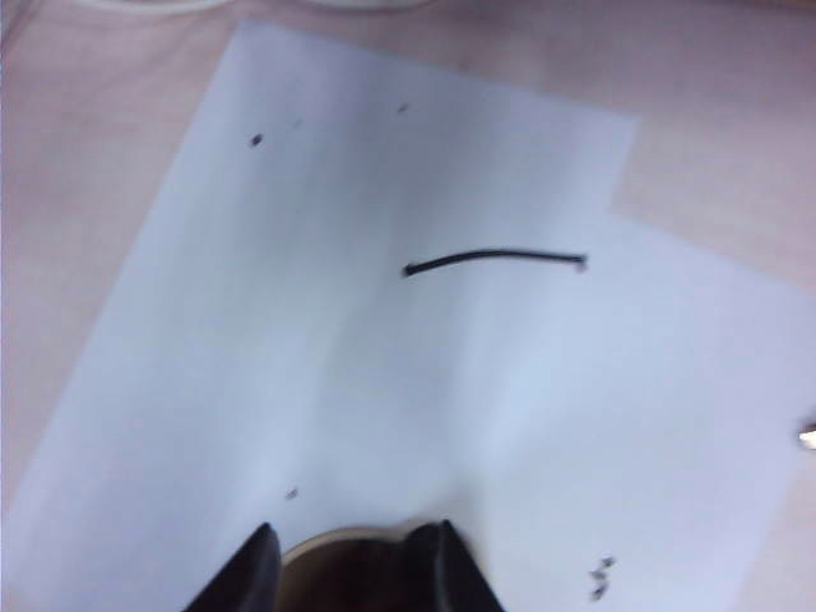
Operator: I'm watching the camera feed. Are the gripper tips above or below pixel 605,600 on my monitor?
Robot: Above.
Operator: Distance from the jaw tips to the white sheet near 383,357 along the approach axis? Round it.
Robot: 0.14 m.
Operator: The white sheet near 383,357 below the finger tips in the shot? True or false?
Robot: False.
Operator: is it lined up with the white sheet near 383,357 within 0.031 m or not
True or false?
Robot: False.
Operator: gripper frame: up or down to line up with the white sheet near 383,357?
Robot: Down.
